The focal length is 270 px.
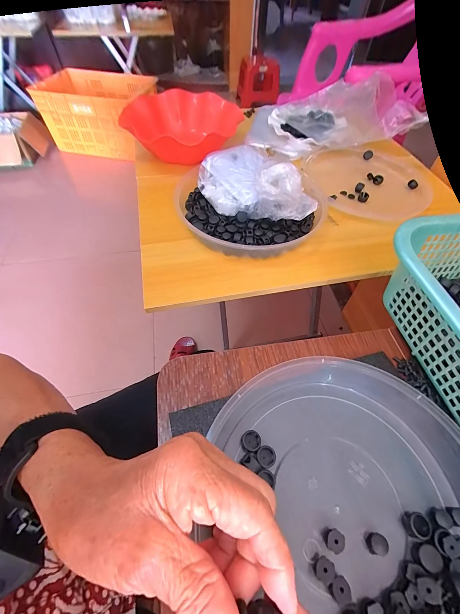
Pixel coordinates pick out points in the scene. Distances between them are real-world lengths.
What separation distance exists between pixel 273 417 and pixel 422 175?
1.871 feet

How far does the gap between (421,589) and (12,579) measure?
26.5 centimetres

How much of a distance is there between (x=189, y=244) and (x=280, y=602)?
0.380 meters

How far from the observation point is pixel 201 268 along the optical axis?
0.388 meters

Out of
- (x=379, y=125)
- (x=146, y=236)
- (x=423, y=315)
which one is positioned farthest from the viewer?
(x=379, y=125)

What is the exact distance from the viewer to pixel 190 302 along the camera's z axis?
1.166ft

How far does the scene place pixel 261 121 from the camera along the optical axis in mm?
631

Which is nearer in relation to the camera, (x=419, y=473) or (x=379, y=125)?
(x=419, y=473)

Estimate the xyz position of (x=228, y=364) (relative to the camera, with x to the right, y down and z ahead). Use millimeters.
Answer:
(-2, 64, 298)

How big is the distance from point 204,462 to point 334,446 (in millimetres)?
174

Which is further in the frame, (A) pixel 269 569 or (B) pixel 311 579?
(B) pixel 311 579

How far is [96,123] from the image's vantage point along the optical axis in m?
1.521

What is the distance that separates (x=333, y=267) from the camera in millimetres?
393

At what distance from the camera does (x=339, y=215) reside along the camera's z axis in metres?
0.466

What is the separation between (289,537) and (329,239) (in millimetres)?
380

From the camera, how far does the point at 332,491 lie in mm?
231

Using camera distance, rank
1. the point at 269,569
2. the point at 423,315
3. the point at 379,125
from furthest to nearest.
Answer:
1. the point at 379,125
2. the point at 423,315
3. the point at 269,569

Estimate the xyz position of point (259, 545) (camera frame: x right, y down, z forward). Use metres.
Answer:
(0.013, 0.107, 0.121)

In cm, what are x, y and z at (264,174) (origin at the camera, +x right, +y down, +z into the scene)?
(4.8, -18.2, 36.8)

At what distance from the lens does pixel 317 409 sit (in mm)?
268

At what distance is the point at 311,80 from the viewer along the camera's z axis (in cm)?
113.7

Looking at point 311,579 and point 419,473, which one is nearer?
point 311,579

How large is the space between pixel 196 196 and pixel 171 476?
425mm
